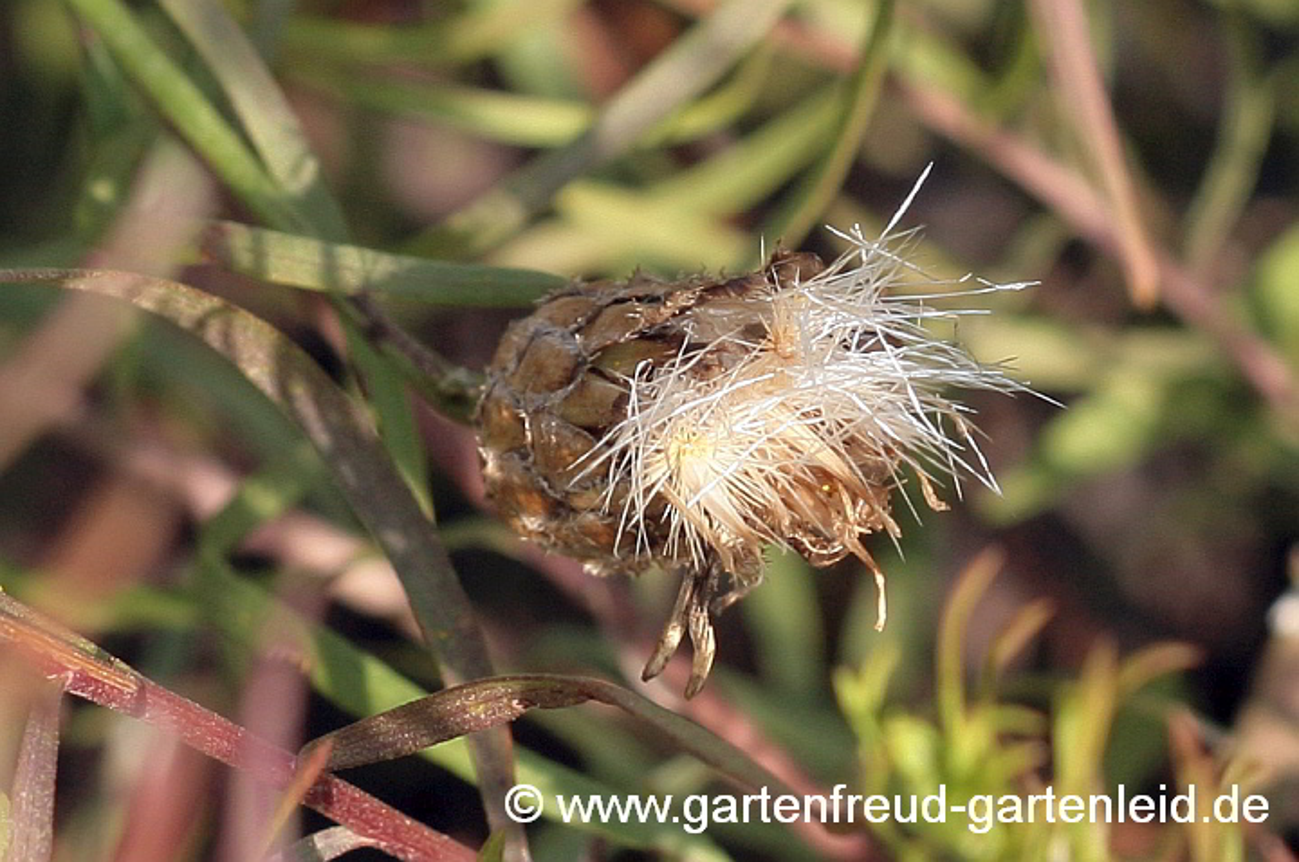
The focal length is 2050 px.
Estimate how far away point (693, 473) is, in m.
0.093
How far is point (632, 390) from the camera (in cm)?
9.2
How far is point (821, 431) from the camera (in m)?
0.094
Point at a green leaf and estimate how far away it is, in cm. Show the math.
Pixel: (509, 707)
Edge pixels: (314, 740), (787, 790)
Size in pixels = sqrt((787 - 314)^2 + (790 - 740)^2) = 476 px
Real size: about 2.1 cm
Depth = focal length * real size / size in pixels = 2050 * 2.1 / 476 = 9.0 cm
